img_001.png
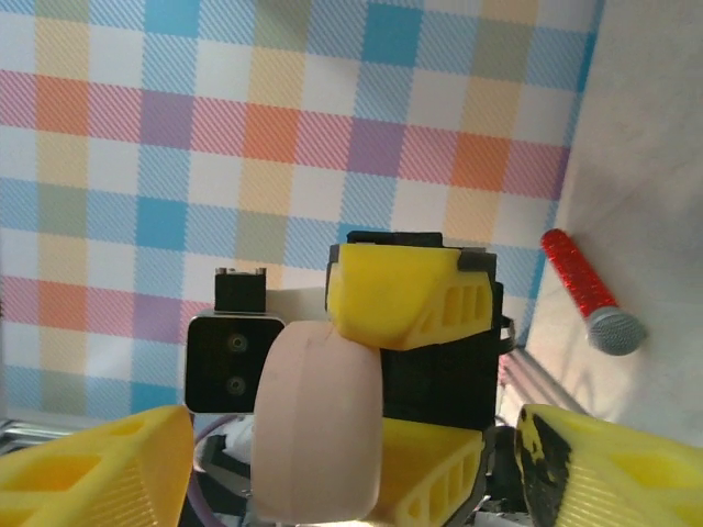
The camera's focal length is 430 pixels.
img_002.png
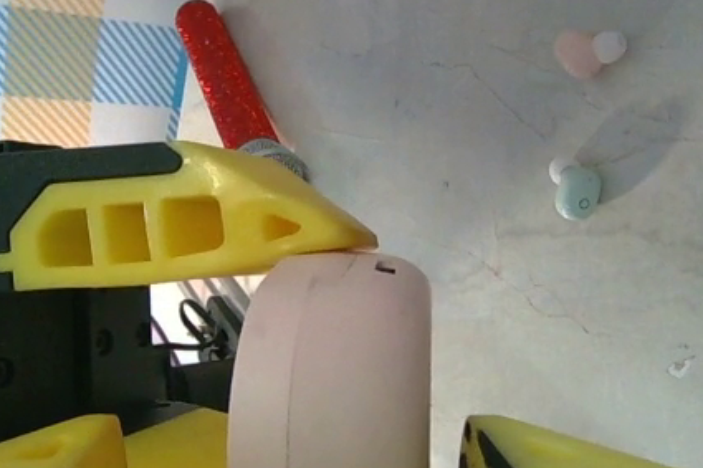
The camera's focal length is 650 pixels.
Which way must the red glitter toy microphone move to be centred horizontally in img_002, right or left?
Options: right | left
right
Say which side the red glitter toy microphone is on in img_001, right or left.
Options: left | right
right
